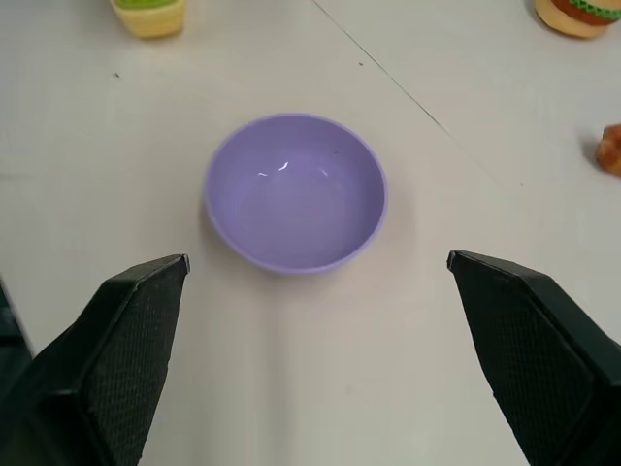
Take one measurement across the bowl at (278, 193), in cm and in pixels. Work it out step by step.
Physical size ≈ 12.8 cm
Endpoints: (204, 193), (385, 193)
Size in pixels = 385 - 204 = 181 px
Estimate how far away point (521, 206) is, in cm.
33.6
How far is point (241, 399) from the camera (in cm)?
25.2
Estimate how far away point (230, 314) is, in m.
0.273
